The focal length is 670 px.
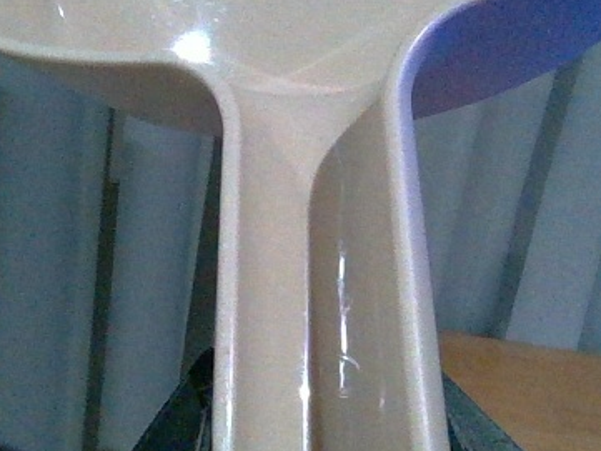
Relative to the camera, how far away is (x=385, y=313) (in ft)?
0.266

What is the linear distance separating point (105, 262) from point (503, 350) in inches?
20.03

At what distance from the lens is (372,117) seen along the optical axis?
0.093 m

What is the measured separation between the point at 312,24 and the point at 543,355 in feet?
2.486

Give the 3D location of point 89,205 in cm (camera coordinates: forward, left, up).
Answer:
(79.1, 25.7, 2.4)

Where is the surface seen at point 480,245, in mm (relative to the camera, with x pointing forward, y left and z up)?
(836, -220, -25)

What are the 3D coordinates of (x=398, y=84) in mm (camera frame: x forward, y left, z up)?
(88, -13, 18)

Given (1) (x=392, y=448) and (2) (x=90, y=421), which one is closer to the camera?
(1) (x=392, y=448)

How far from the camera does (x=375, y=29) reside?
0.179 m

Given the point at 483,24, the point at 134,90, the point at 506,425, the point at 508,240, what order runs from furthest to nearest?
the point at 508,240, the point at 506,425, the point at 134,90, the point at 483,24

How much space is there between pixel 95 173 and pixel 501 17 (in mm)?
740

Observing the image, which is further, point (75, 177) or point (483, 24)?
point (75, 177)

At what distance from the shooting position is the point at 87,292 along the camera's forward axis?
2.695 ft

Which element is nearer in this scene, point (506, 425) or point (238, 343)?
point (238, 343)

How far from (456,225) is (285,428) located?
769 mm

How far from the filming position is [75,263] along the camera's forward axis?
0.808m

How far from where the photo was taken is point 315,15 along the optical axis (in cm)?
18.5

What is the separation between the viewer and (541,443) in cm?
65.1

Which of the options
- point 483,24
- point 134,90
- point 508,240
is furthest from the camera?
point 508,240

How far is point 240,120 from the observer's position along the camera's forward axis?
9.6cm

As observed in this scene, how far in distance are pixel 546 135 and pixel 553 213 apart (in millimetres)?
94

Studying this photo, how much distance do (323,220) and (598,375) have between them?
816 millimetres

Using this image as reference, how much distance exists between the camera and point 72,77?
0.400 ft
